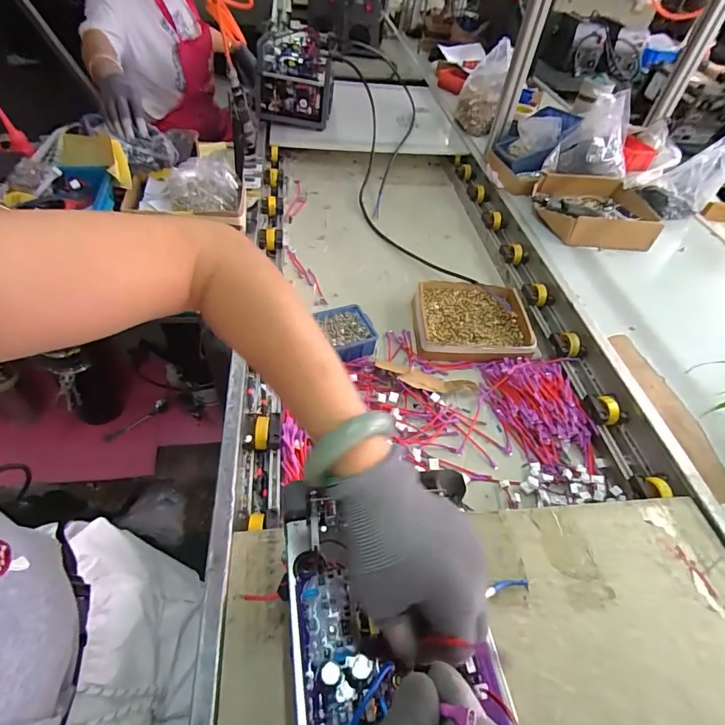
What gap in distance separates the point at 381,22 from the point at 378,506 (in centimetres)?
241.3

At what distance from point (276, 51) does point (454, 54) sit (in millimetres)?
881

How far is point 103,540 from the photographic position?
0.51 m

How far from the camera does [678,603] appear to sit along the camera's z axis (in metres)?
0.49

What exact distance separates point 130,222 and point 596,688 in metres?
0.58

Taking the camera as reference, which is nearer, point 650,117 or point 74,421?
point 74,421

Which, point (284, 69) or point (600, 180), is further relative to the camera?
point (284, 69)

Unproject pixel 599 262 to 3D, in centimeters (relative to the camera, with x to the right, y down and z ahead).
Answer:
(54.3, -22.9, 99.9)

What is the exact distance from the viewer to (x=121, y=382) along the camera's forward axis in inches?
40.41

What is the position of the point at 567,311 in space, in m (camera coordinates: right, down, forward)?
(0.405, -0.101, 0.859)

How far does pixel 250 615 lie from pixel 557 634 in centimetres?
32.3

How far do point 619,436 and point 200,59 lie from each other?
159.4 cm

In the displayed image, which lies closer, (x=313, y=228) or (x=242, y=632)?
(x=242, y=632)

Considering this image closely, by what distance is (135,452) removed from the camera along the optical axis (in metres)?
1.01

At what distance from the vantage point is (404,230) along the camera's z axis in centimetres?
116.8

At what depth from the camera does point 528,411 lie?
2.371ft

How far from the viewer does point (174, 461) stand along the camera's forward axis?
1257 mm

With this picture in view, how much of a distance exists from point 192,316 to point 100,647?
50.8cm

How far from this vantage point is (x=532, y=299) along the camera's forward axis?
909 mm

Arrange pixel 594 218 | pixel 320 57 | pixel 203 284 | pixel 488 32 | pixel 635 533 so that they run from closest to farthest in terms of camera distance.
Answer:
pixel 203 284
pixel 635 533
pixel 594 218
pixel 320 57
pixel 488 32

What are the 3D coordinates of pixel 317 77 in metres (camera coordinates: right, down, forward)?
(-0.134, -0.855, 1.307)

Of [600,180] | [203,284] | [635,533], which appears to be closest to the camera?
[203,284]

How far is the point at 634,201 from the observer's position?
1.11 m
